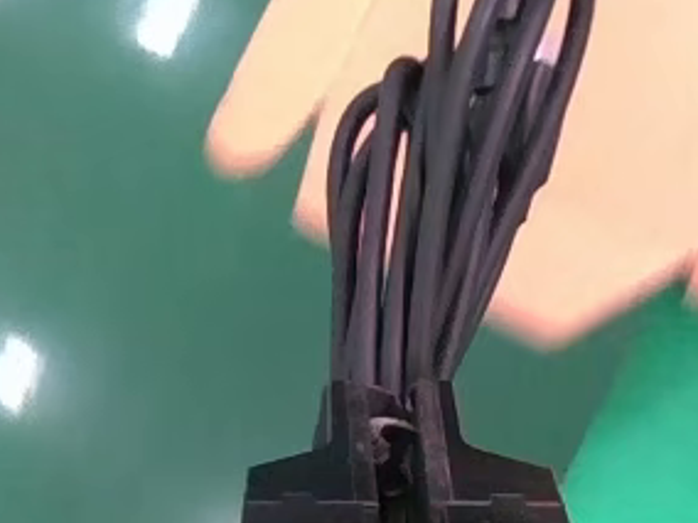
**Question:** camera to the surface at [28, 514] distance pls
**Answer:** 21.6in.

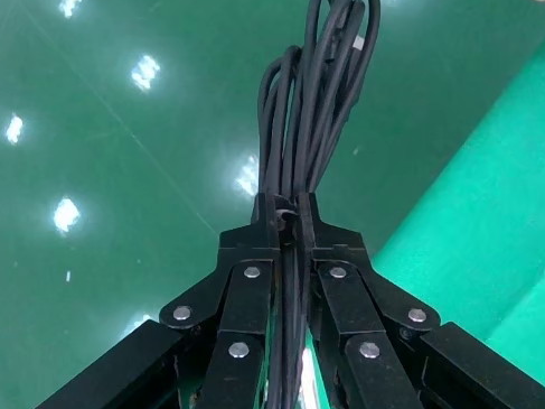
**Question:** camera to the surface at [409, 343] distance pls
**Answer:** 4.1in.

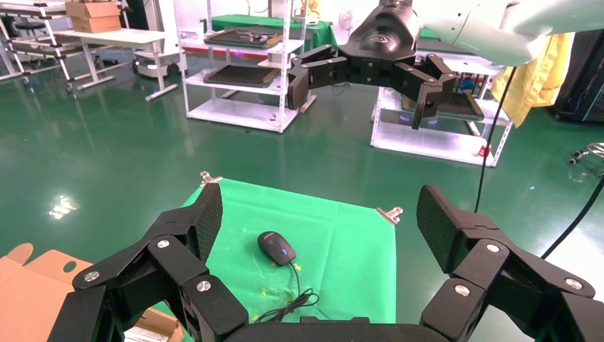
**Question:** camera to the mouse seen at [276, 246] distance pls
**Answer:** 29.0in.

